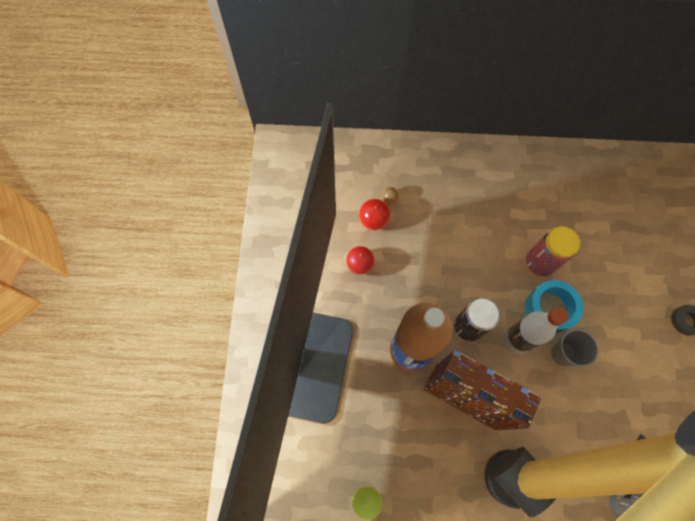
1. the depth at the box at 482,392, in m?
Around 0.860 meters.
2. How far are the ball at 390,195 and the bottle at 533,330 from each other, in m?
Approximately 0.433 meters.
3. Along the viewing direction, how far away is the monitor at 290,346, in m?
Roughly 0.767 meters.
